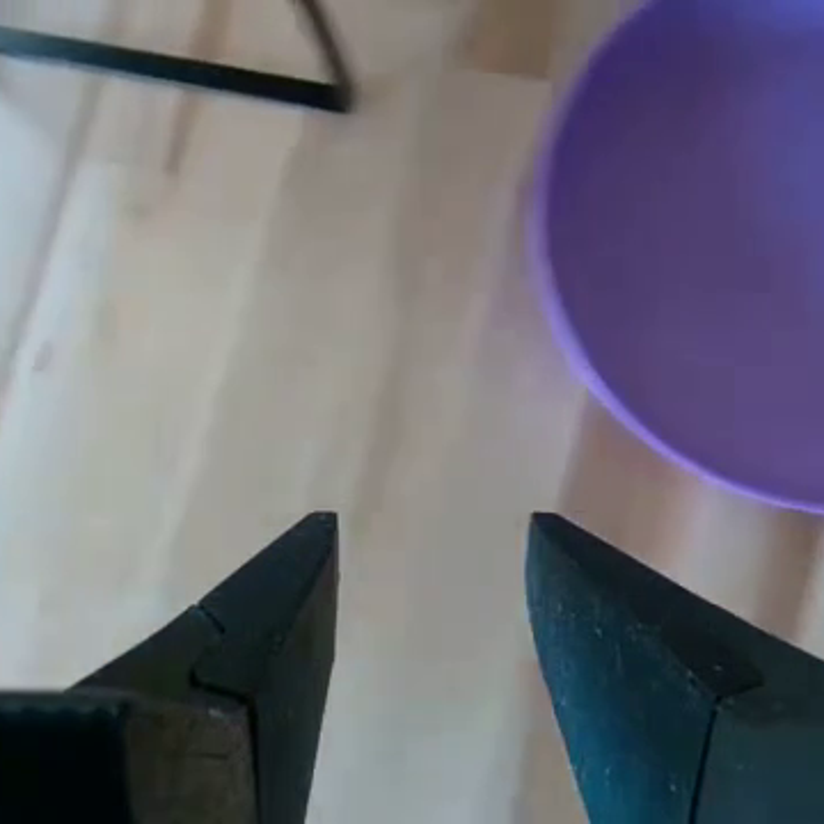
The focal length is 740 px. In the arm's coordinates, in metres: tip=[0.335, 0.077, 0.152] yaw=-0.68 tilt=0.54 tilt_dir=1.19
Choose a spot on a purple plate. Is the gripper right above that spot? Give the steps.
Purple plate: pixel (818, 207)
Spot straight below the gripper: (483, 544)
Error right in the picture ≈ 0.122 m
Error up in the picture ≈ 0.118 m
Picture right, in the arm's axes = (cos(yaw), sin(yaw)) = (cos(-0.68), sin(-0.68)) = (0.778, -0.629)
Picture up, in the arm's axes = (-sin(yaw), cos(yaw)) = (0.629, 0.778)
Move = error right · picture right + error up · picture up = 0.122 · (0.778, -0.629) + 0.118 · (0.629, 0.778) = (0.169, 0.015) m
New position = tip + move = (0.335, 0.077) + (0.169, 0.015) = (0.504, 0.092) m
Distance to move = √(0.169² + 0.015²) = 0.170 m
Lined up (within 0.02 m)? 0.170 ≥ 0.02, so no
